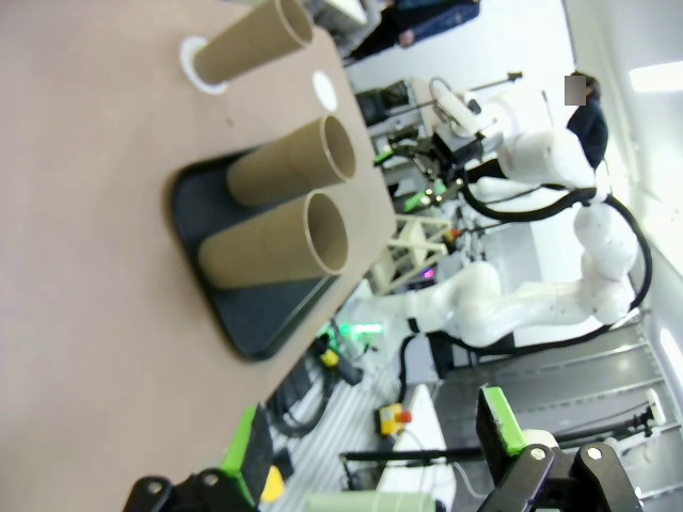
(1) Where in 3D space is the cup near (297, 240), relative to the camera? Use the camera axes x right, y down, z forward and give the answer in millimetres.
Solution: (-41, -20, 353)
